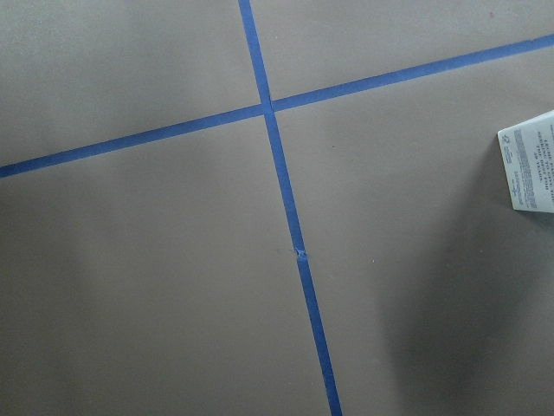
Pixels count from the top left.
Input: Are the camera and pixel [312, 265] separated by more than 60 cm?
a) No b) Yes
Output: a) No
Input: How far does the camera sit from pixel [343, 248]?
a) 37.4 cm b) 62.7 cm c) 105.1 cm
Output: a) 37.4 cm
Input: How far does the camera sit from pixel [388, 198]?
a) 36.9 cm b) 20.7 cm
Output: a) 36.9 cm
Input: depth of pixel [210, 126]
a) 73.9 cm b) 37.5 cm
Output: b) 37.5 cm
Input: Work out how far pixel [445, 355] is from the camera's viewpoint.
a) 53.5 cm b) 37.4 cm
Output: b) 37.4 cm
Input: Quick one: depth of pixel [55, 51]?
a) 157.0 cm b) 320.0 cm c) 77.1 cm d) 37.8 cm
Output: d) 37.8 cm
